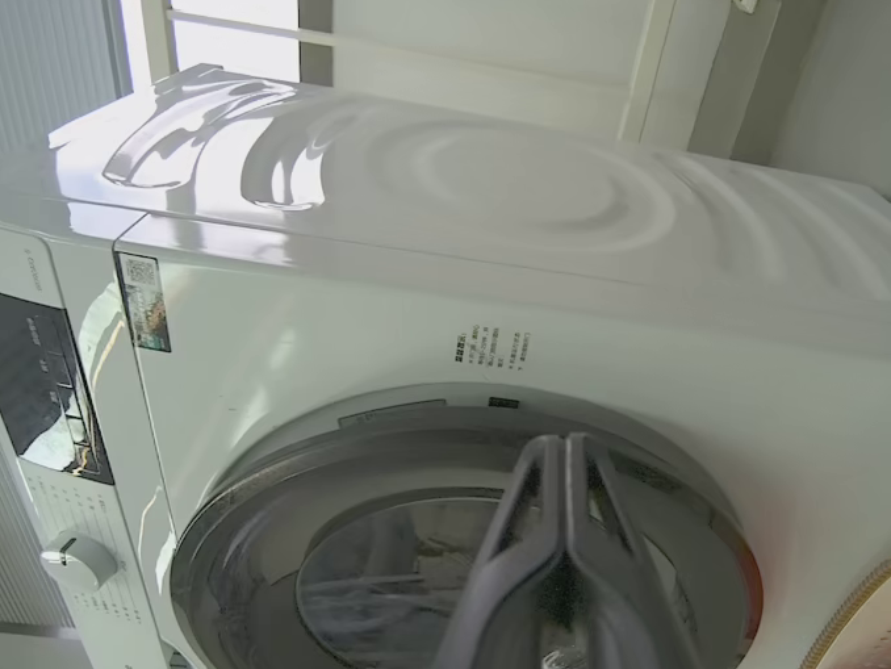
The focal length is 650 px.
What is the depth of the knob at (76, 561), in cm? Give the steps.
Real size ≈ 5.3 cm
Edge pixels: (55, 539), (100, 585)
Size in the image = √((100 - 55)² + (585 - 539)²) = 64 px
Depth = focal length · real size / size in the image = 650 · 5.3 / 64 = 53.8 cm
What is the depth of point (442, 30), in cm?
120.1
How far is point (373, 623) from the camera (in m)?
0.598
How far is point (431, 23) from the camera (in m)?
1.194
